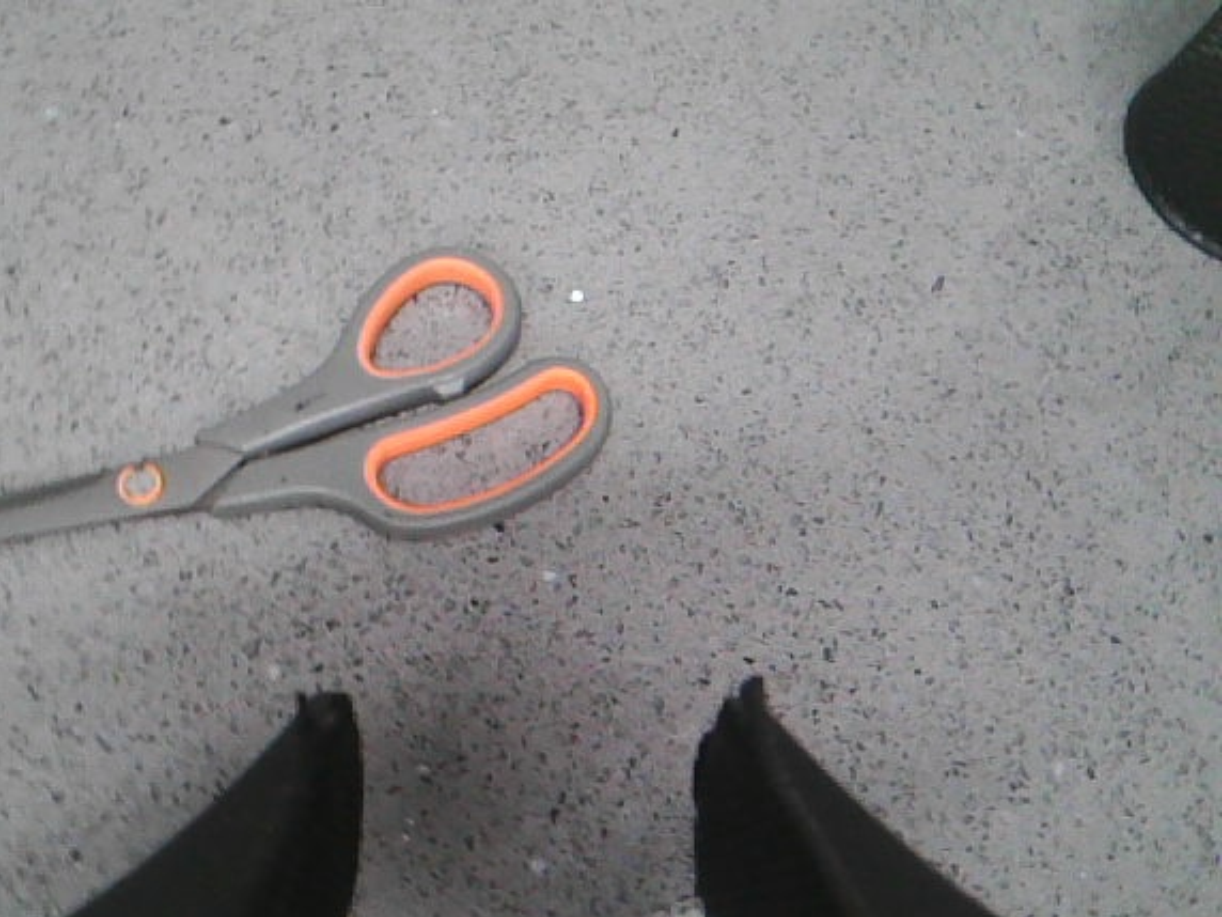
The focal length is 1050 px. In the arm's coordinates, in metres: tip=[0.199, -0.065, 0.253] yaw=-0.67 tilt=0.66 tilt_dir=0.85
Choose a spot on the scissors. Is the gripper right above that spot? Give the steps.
Scissors: at (308, 447)
Going straight down, the gripper lands at: (489, 786)
Offset right in the image ≈ -0.050 m
Offset up in the image ≈ 0.081 m
Image right, in the arm's axes = (cos(yaw), sin(yaw)) = (cos(-0.67), sin(-0.67)) = (0.784, -0.621)
Image up, in the arm's axes = (-sin(yaw), cos(yaw)) = (0.621, 0.784)
Move = offset right × image right + offset up × image up = -0.050 × (0.784, -0.621) + 0.081 × (0.621, 0.784) = (0.011, 0.095) m
Target = tip + move = (0.199, -0.065) + (0.011, 0.095) = (0.210, 0.030) m
Distance to move = √(0.011² + 0.095²) = 0.096 m
Lined up (within 0.02 m)? 0.096 ≥ 0.02, so no
